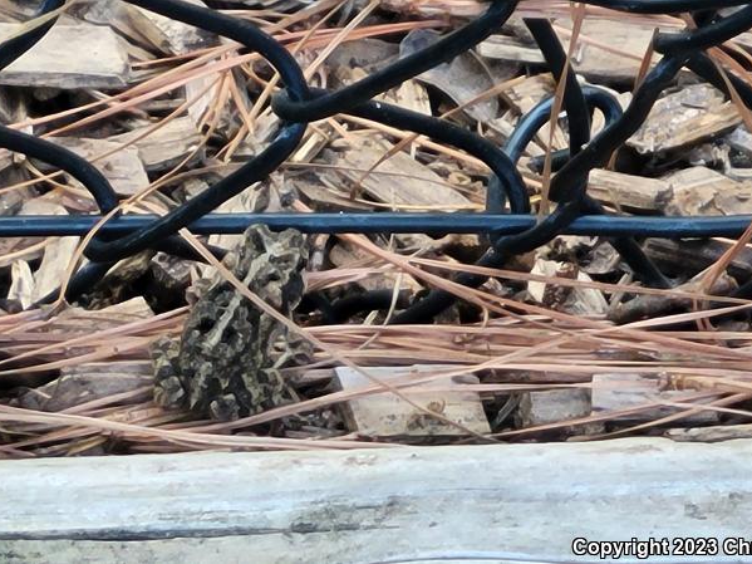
Question: Guess how far the wood chip at x=60, y=57 is from the lens. Report lengths in centimeters. Format: JSON
Answer: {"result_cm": 39.5}

Question: Does the camouflaged toad lie beyond 10 cm of the camera? Format: JSON
Answer: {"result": true}

Question: Which lies at the greater depth: the point at x=691, y=130 or the point at x=98, y=374? Format: JSON
Answer: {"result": "point at x=691, y=130"}

Question: Can you tell how far the point at x=310, y=430 is from the camera (centimeters)? Format: JSON
Answer: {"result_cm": 31.2}

Question: Find the depth of the point at x=394, y=461. Report lengths in centimeters. Format: JSON
Answer: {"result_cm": 29.2}

